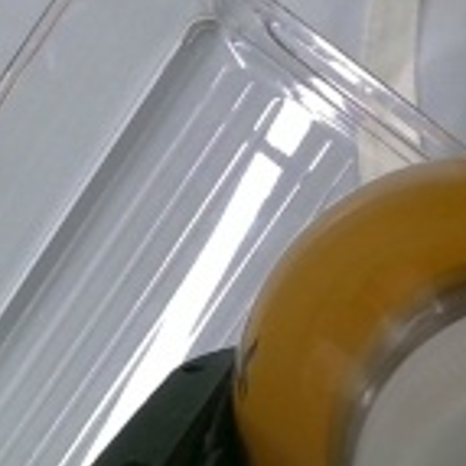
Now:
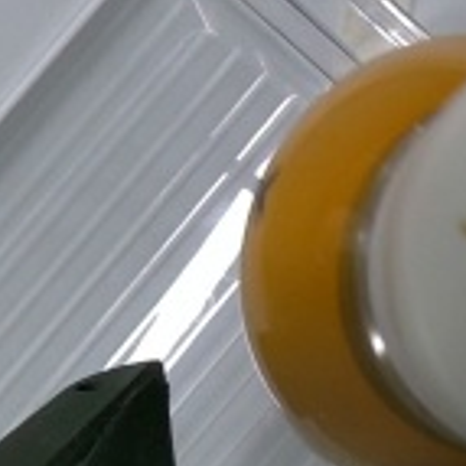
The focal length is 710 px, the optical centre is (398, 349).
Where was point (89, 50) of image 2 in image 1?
[156, 114]
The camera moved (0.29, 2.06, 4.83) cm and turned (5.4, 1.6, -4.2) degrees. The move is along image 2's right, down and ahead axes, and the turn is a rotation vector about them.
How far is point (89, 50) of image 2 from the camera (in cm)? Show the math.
In image 1: (156, 114)
Lens distortion: small
Corrected for the turn = (156, 114) rotated by (-5.4, -1.6, 4.2) degrees = (156, 167)
Disparity in y = 167 - 50 = 117 px
Pixels from centre = 167 - 349 = -182 px
Depth = (focal length * move down - pixels from centre * move ahead) / disparity = (710 * 2.06 - (-182) * 4.83) / 117 = (1462.6 - (-879.06)) / 117 = 2341.66 / 117 = 20.0 cm
